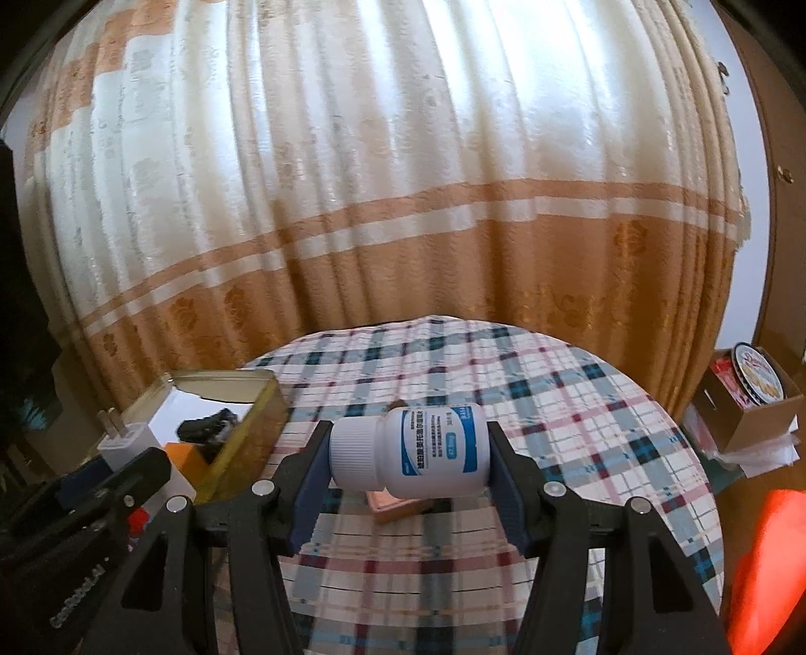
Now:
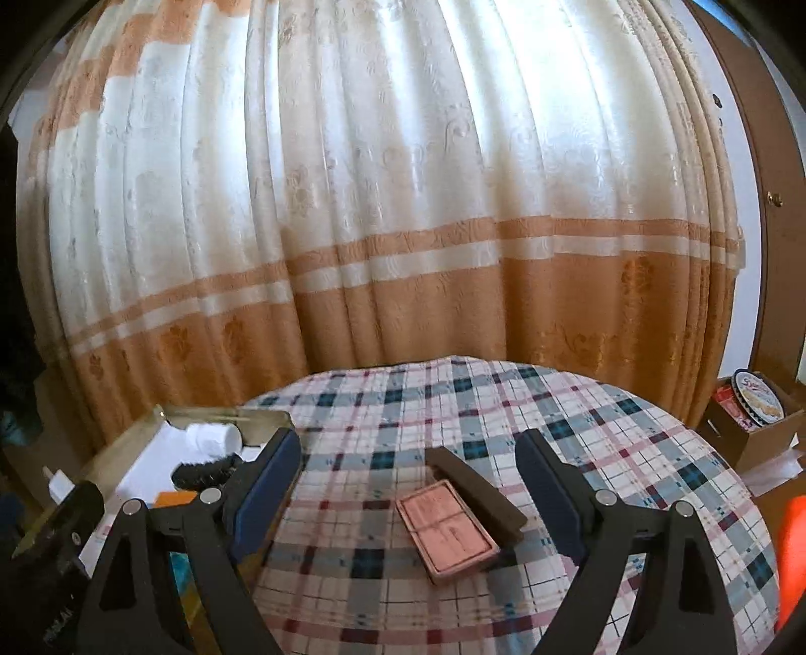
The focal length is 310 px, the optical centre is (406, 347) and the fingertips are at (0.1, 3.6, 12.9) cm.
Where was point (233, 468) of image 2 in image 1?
[225, 420]
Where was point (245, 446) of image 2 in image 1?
[237, 403]
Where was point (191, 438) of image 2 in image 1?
[194, 398]
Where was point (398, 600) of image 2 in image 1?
[347, 533]
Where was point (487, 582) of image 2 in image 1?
[423, 524]
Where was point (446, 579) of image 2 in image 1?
[386, 516]
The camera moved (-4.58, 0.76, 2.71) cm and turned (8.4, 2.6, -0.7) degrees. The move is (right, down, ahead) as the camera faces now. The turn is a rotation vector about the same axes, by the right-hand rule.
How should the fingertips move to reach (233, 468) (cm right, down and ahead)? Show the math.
In image 1: (225, 420)
Lens distortion: too large to triangulate
Depth ≈ 18.3 cm
Right of the camera ≈ -12.3 cm
Down from the camera ≈ 8.6 cm
From the fingertips = (right, down, depth) - fingertips = (-12.3, 8.6, 18.3) - (0.1, 3.6, 12.9) = (-12.4, 5.0, 5.4) cm
Between the fingers? no
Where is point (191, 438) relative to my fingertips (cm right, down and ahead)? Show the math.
In image 1: (194, 398)
Lens distortion: too large to triangulate
Depth ≈ 24.7 cm
Right of the camera ≈ -21.6 cm
Down from the camera ≈ 9.1 cm
From the fingertips = (right, down, depth) - fingertips = (-21.6, 9.1, 24.7) - (0.1, 3.6, 12.9) = (-21.7, 5.5, 11.8) cm
Between the fingers? no
